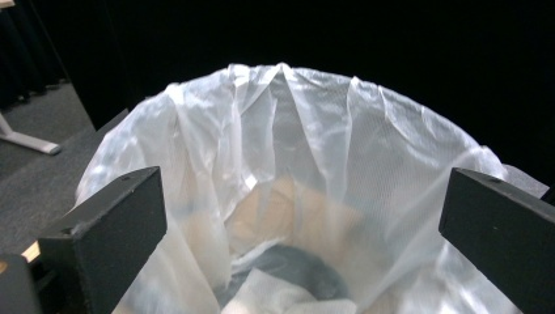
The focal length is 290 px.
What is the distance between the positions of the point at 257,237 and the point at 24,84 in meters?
2.376

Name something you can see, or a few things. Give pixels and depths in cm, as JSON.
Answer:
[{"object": "bag", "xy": [308, 131], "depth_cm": 27.4}]

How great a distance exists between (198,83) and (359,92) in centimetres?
13.4

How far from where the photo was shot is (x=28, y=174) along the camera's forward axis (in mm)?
1399

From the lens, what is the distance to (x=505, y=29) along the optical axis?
36.85 inches

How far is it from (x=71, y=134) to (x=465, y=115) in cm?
204.6

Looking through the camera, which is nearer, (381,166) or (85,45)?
(381,166)

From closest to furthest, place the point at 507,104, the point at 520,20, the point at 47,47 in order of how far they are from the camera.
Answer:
the point at 520,20 < the point at 507,104 < the point at 47,47

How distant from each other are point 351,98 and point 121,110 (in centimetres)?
157.6

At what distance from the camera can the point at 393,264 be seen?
0.262 meters

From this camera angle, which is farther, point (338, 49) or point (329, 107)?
point (338, 49)

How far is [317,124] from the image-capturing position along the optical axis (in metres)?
0.268

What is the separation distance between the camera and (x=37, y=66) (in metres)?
1.943

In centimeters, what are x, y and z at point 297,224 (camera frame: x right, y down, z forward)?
(2.5, 8.3, 35.3)

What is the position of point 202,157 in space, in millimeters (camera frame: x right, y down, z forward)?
(-63, 0, 239)

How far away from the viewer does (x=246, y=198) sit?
30.7cm

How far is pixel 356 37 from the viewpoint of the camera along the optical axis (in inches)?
41.17

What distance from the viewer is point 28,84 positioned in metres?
1.936
